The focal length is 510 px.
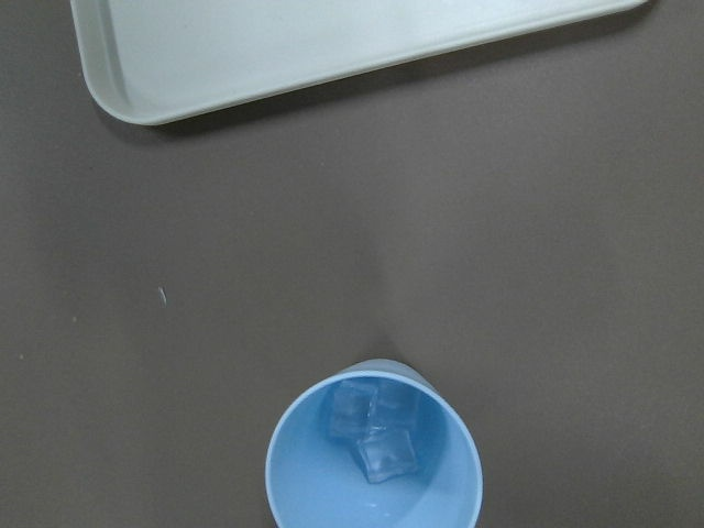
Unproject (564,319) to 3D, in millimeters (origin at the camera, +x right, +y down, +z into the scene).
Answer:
(106, 29, 255)

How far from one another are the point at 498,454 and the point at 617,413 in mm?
62

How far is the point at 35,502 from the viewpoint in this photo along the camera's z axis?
28.2 centimetres

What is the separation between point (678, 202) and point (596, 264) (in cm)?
4.9

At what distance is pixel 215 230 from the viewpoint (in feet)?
0.897

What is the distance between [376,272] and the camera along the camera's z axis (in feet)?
0.867

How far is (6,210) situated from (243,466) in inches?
7.68

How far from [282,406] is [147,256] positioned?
10.9 cm

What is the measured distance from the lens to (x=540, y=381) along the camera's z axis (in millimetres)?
255

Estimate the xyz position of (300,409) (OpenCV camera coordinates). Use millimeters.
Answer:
(-20, 56, 192)

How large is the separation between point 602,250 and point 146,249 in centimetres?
23.8

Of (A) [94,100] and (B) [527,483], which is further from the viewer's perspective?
(A) [94,100]

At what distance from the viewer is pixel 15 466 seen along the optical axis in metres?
0.283

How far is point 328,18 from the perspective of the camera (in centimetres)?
26.6

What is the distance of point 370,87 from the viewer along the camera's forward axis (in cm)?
26.6

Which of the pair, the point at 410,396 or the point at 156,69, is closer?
the point at 410,396

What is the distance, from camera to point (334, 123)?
26.7cm

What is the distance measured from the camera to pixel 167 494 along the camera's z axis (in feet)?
0.900

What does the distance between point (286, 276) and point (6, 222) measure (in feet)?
0.537

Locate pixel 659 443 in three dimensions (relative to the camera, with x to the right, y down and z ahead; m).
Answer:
(0.151, 0.089, 0.249)
